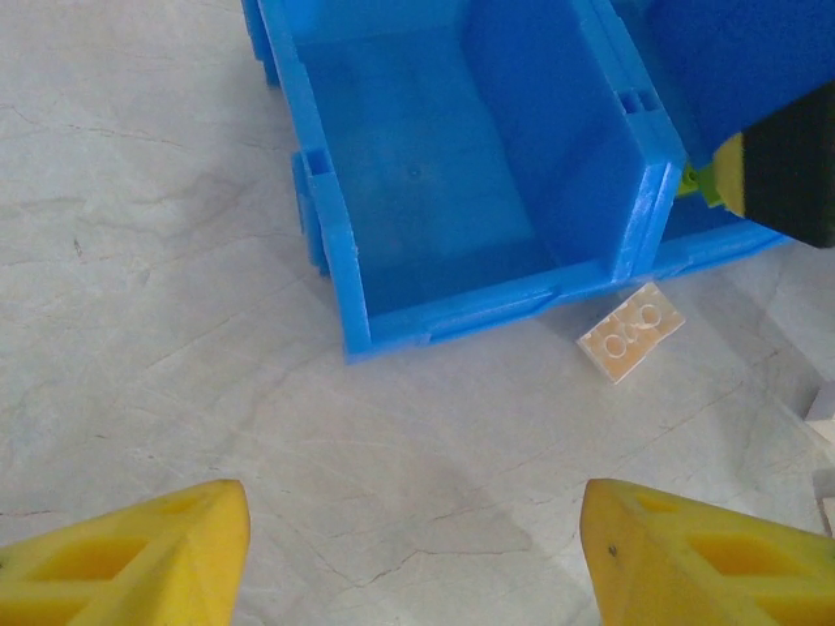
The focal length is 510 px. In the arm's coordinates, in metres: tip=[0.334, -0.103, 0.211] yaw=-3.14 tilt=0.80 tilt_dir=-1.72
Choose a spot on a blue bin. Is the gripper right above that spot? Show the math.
Blue bin: pixel (488, 163)
Spot straight below the gripper: (358, 498)
Error right in the image ≈ 0.079 m
Error up in the image ≈ 0.208 m
Image right, in the arm's axes = (cos(yaw), sin(yaw)) = (cos(-3.14), sin(-3.14)) = (-1.000, -0.002)
Image up, in the arm's axes = (-sin(yaw), cos(yaw)) = (0.002, -1.000)
Move = error right × image right + error up × image up = 0.079 × (-1.000, -0.002) + 0.208 × (0.002, -1.000) = (-0.079, -0.208) m
New position = tip + move = (0.334, -0.103) + (-0.079, -0.208) = (0.255, -0.311) m
Distance to move = √((-0.079)² + (-0.208)²) = 0.222 m
Lined up (within 0.02 m)? 0.222 ≥ 0.02, so no
